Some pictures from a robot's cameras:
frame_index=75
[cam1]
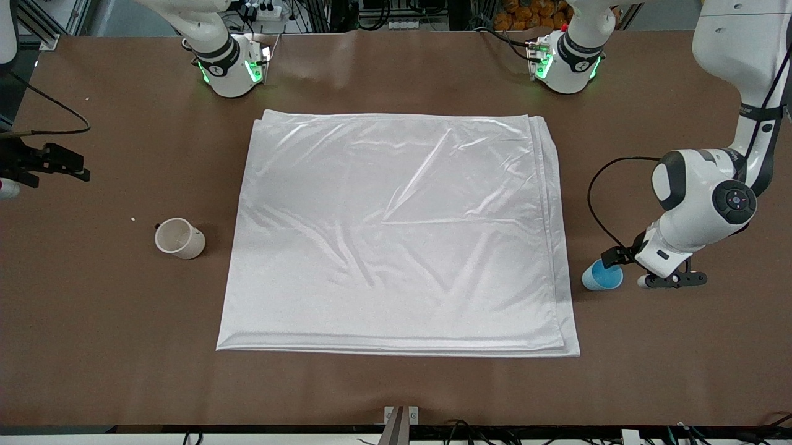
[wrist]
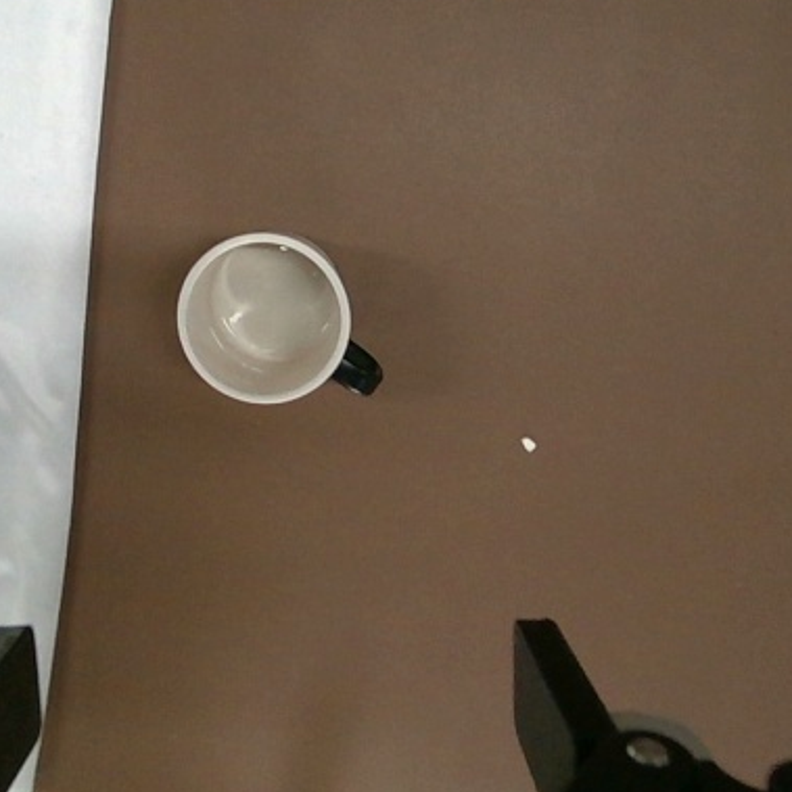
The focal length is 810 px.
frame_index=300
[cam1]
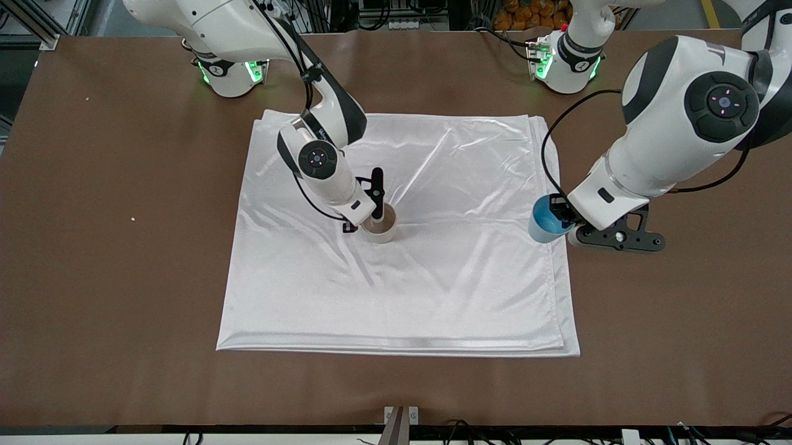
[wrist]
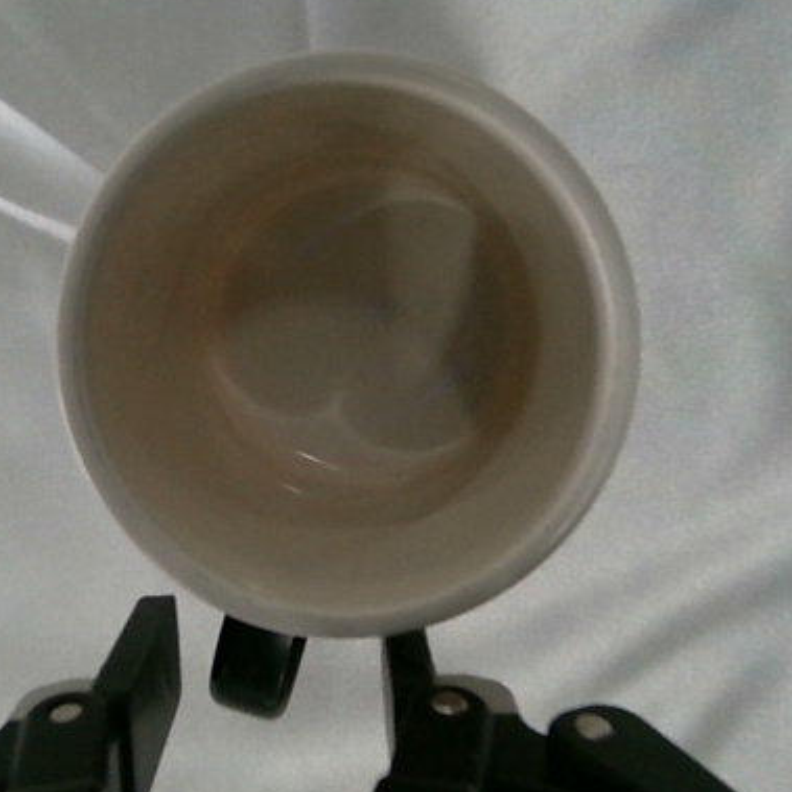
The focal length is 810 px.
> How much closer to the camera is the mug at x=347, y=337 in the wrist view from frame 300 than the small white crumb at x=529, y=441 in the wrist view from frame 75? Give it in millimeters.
331 millimetres.
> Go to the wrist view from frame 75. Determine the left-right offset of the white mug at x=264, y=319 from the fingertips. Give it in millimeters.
Left by 29 millimetres.
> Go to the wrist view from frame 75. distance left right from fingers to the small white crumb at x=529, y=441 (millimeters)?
Right by 147 millimetres.
